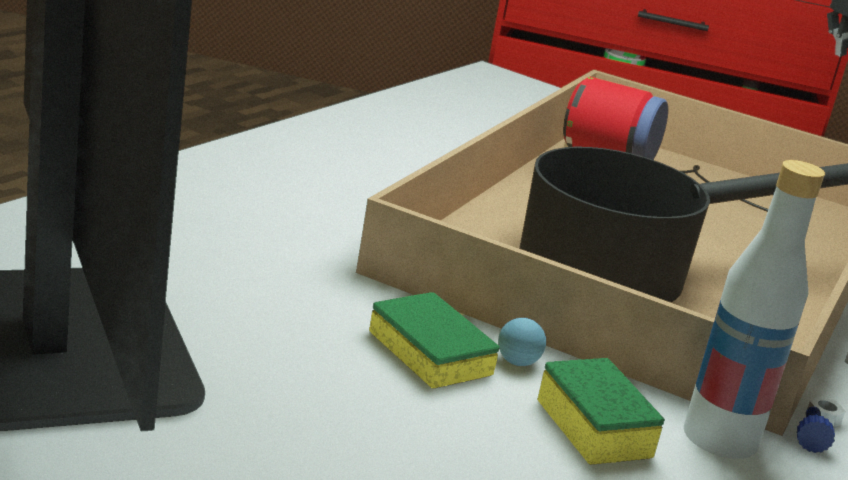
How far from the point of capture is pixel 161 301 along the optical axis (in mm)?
681

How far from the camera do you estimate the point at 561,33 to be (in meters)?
2.314

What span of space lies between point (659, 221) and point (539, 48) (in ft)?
3.818

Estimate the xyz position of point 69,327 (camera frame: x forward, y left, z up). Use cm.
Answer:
(97.2, 27.3, -6.7)

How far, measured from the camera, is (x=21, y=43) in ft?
12.185

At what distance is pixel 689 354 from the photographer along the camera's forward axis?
103.3 cm

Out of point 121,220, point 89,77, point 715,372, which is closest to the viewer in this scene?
point 121,220

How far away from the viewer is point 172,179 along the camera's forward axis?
25.67 inches

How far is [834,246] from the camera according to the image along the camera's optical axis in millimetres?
1405

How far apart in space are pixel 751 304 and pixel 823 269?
45.4cm

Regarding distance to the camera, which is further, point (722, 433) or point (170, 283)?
point (170, 283)

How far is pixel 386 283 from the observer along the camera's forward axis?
45.19 inches

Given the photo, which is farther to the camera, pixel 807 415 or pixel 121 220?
pixel 807 415

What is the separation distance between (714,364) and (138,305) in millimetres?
459

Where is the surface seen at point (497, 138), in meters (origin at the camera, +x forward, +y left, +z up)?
(1.365, -0.079, 0.110)

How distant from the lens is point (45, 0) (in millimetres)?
820

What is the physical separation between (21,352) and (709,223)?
784mm
